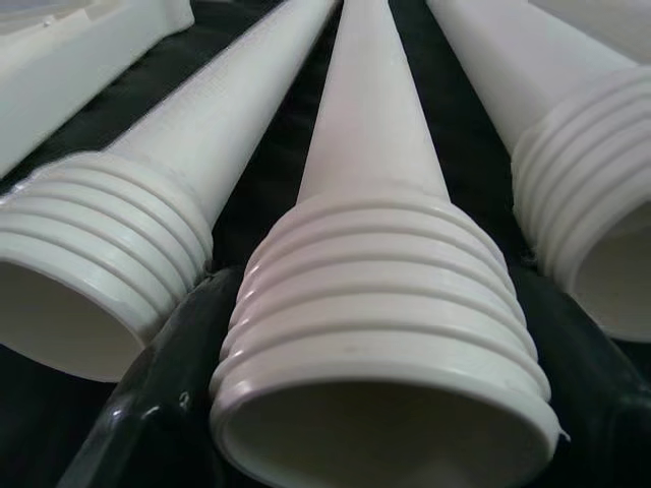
Less than 100 mm between the lens and point (x=171, y=268)? -> Yes
Less than 30 mm between the lens and point (x=265, y=461)? -> No
Less than 130 mm between the lens and point (x=409, y=466)? -> Yes
Less than 66 mm between the lens and point (x=155, y=179)? -> No
Less than 24 mm between the lens and point (x=364, y=312)? -> No
